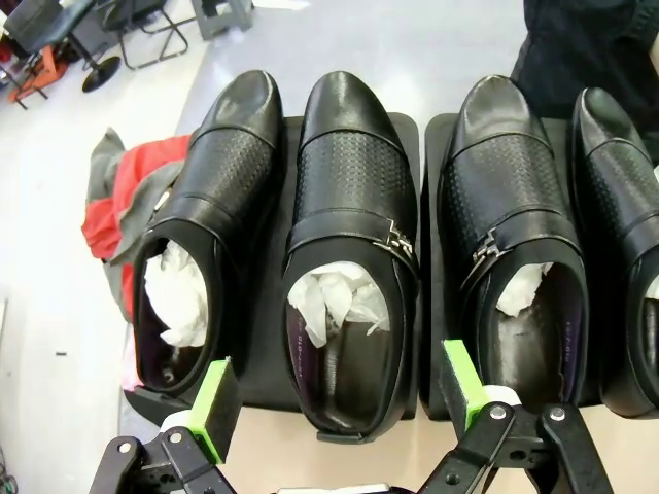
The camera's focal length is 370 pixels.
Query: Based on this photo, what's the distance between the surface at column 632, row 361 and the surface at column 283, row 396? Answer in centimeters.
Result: 26.6 centimeters
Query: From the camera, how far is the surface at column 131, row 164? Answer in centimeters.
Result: Its depth is about 63.1 centimeters.
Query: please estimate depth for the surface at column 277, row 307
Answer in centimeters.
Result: 30.6 centimeters.
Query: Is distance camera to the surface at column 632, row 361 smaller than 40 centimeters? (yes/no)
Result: yes
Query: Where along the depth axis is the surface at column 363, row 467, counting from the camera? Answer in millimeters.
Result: About 317 millimeters.
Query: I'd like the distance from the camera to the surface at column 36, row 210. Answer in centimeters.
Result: The camera is 183.8 centimeters from the surface at column 36, row 210.
